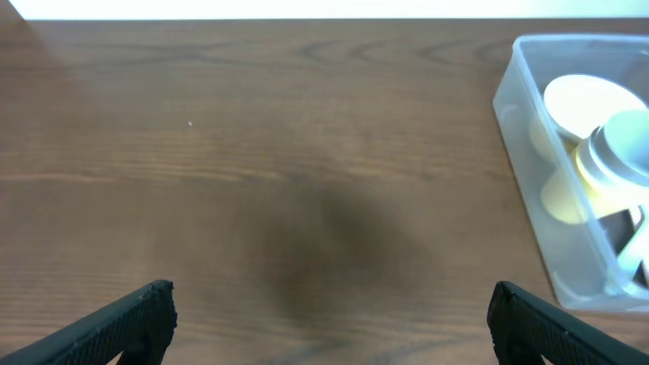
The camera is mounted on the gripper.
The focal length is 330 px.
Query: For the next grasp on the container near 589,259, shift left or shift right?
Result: right
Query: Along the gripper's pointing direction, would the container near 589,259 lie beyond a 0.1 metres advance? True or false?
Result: true
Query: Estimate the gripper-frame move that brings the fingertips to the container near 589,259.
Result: right by 0.222 metres, then down by 0.106 metres, then forward by 0.148 metres
